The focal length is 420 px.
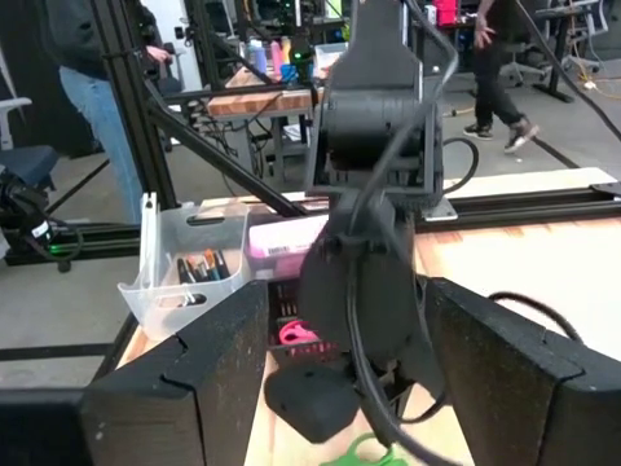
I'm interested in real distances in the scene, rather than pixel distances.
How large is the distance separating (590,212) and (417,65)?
51.7 cm

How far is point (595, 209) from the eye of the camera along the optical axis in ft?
2.056

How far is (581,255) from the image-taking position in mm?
560

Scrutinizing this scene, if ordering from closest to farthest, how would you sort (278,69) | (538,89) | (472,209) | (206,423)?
(206,423)
(472,209)
(278,69)
(538,89)

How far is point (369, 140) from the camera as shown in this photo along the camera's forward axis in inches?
9.96

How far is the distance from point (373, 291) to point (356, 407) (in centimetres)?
11.0

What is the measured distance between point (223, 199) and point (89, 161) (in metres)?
3.643

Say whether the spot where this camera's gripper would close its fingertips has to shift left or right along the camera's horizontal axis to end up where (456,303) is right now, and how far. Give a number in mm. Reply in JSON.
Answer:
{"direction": "right", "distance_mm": 18}

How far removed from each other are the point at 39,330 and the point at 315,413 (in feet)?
6.722

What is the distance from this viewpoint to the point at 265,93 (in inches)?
62.67

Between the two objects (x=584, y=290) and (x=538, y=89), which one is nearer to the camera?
(x=584, y=290)

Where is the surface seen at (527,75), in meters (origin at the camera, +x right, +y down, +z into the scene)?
(2.225, -1.613, 4.250)

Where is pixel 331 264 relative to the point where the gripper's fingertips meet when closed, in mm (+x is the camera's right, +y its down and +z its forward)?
(-1, -2, 99)

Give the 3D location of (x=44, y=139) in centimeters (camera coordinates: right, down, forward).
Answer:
(-231.6, -81.8, 366.7)

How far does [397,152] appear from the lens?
0.236 metres

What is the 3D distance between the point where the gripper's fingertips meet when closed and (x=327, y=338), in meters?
0.115

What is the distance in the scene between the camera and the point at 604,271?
528mm

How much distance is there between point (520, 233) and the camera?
2.038ft

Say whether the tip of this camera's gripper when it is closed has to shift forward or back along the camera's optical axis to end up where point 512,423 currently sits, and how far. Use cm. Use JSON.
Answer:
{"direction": "back", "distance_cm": 4.0}

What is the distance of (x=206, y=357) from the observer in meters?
0.066

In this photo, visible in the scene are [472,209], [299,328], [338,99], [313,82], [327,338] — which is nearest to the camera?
[327,338]

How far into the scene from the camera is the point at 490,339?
74mm

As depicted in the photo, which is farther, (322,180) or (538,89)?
(538,89)

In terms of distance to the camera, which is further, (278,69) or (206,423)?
(278,69)

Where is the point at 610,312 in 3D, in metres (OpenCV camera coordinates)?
(0.338, 0.090, 0.466)

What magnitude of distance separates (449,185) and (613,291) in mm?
319

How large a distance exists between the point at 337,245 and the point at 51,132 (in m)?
4.218
